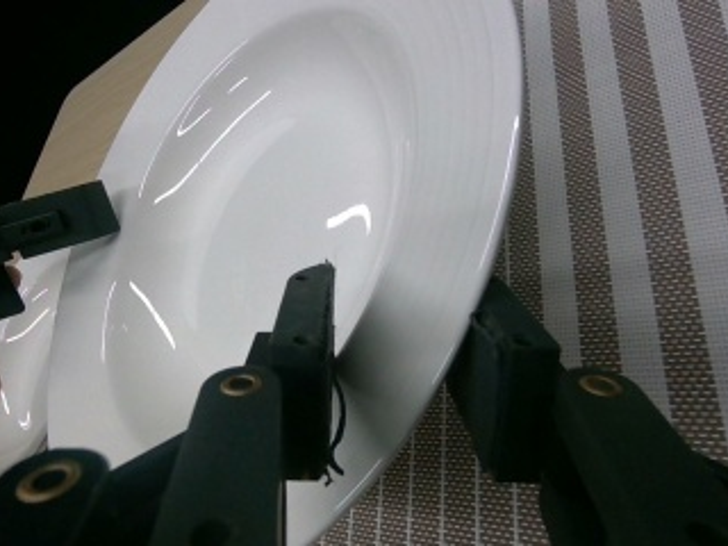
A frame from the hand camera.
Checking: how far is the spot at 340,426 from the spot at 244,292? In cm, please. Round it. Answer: 10 cm
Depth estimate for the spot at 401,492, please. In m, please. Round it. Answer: 0.18 m
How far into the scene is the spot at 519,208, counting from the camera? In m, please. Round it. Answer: 0.20 m
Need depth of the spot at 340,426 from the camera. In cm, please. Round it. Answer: 9 cm
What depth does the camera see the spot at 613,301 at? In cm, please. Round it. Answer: 16 cm
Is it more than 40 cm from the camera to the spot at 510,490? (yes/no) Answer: no
